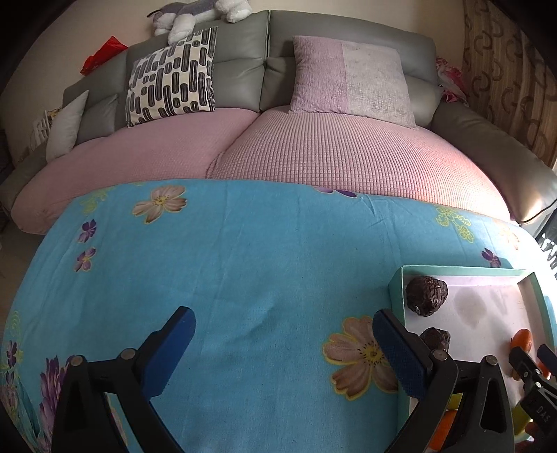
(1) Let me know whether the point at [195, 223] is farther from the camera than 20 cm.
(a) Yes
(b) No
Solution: (a) Yes
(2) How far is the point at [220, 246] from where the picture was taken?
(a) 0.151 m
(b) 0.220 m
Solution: (b) 0.220 m
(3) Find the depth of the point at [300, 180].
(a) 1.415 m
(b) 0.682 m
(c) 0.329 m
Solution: (c) 0.329 m
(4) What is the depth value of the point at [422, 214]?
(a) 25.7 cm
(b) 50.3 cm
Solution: (a) 25.7 cm
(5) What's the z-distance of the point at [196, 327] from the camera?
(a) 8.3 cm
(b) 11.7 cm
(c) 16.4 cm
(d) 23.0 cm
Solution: (c) 16.4 cm
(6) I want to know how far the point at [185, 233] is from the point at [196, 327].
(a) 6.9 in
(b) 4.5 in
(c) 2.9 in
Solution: (b) 4.5 in
